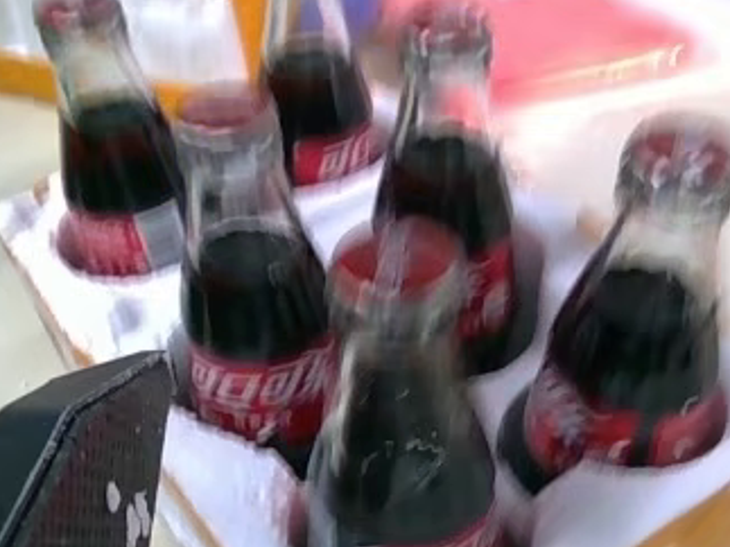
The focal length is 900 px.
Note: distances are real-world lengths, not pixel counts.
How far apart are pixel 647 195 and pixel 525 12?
1.331ft

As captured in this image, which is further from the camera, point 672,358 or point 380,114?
point 380,114

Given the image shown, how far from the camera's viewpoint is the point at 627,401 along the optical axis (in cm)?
22.9

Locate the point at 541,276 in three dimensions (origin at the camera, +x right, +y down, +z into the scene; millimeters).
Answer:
(58, 1, 294)

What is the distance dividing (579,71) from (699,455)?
0.348m

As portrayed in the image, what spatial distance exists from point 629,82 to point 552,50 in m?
0.050

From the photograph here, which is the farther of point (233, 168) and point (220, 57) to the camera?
point (220, 57)

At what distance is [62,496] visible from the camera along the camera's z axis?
0.223ft

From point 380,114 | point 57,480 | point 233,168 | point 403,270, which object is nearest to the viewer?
point 57,480

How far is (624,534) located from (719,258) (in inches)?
2.84

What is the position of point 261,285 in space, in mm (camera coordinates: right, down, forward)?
(-29, 4, 250)

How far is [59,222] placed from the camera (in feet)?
1.128

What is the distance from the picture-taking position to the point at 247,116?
23.2 cm

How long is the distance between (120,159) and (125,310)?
53mm

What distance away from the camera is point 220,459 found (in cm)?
23.9

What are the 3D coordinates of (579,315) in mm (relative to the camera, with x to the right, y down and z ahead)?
(56, 11, 233)

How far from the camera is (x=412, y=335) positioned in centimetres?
18.0

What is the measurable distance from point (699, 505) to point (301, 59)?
21.1 cm

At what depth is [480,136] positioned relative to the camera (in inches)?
11.30

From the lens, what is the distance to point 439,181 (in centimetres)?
28.0

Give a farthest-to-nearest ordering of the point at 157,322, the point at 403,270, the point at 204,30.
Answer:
the point at 204,30 → the point at 157,322 → the point at 403,270

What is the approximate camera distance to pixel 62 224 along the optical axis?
34.1 centimetres

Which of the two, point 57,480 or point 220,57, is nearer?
point 57,480
